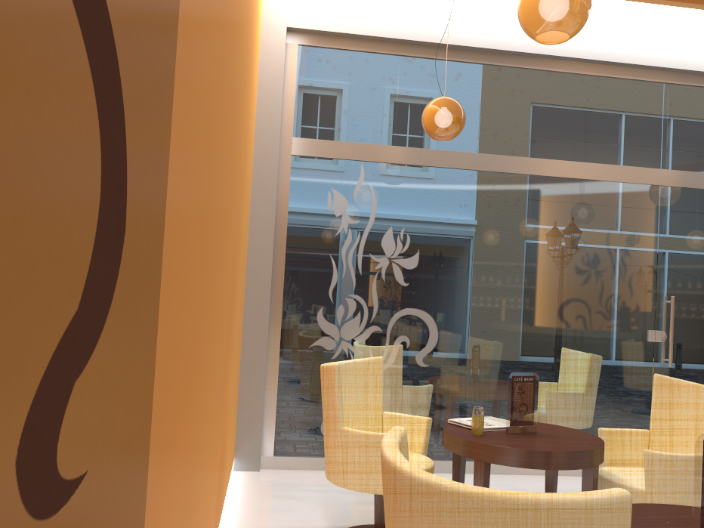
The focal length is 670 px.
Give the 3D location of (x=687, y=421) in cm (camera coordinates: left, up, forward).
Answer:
(-197, -92, 390)

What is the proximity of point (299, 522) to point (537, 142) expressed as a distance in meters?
3.58

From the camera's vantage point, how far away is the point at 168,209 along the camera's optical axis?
4.16ft

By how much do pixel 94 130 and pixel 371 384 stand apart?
11.8 ft

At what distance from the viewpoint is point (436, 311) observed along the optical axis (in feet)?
18.0

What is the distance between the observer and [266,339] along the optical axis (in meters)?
5.22

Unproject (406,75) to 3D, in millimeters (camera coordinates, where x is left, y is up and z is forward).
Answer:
(-452, 1550, 5543)

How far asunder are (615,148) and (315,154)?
8.45ft

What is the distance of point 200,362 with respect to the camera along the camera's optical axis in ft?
6.76

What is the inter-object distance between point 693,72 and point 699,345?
2.37 m

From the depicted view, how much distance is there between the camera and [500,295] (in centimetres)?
555

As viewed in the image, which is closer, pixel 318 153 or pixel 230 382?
pixel 230 382

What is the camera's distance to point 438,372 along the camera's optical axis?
5457 mm

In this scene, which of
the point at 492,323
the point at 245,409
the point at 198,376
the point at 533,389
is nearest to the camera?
the point at 198,376

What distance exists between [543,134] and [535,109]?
22cm

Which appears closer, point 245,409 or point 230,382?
point 230,382

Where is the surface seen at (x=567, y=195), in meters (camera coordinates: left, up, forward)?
(-1.83, 0.58, 5.66)

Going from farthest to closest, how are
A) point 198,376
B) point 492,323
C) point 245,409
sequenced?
point 492,323 → point 245,409 → point 198,376

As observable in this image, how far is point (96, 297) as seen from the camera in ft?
2.57

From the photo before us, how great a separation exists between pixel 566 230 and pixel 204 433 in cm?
413

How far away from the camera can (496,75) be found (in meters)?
5.64

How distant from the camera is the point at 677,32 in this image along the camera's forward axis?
576 cm

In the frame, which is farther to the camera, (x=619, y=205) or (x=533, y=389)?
(x=619, y=205)
